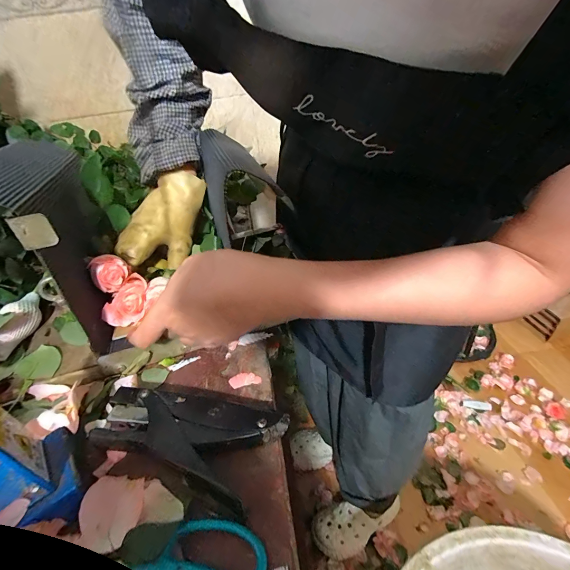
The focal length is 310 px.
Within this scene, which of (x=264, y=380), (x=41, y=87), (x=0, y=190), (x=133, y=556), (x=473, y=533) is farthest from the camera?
(x=41, y=87)

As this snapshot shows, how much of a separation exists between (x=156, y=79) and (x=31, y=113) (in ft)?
3.348

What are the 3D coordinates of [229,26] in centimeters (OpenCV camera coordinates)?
(-3.5, -16.3, 19.3)

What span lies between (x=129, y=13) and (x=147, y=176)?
0.165 m

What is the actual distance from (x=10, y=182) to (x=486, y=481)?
4.308ft

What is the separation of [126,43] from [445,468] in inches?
49.85

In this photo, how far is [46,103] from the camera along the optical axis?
1006 millimetres

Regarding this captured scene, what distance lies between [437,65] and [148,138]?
0.330m

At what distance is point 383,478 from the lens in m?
0.706

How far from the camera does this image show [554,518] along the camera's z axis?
865mm

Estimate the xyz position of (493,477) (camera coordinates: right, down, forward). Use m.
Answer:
(0.641, 0.592, 0.941)

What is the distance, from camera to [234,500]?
0.707 feet

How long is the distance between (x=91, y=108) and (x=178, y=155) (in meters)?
0.957

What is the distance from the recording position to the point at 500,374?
120.5cm

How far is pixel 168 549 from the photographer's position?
0.189 meters

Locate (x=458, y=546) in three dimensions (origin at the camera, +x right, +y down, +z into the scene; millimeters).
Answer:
(301, 453, 531)

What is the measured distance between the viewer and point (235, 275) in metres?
0.233

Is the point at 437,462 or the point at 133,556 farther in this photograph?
the point at 437,462

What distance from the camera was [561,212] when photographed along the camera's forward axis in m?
0.195

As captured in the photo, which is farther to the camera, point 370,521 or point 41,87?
point 41,87

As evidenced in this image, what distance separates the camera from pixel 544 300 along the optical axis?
0.237 m

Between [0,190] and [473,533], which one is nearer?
[0,190]

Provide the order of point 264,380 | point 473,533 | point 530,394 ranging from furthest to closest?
point 530,394, point 473,533, point 264,380
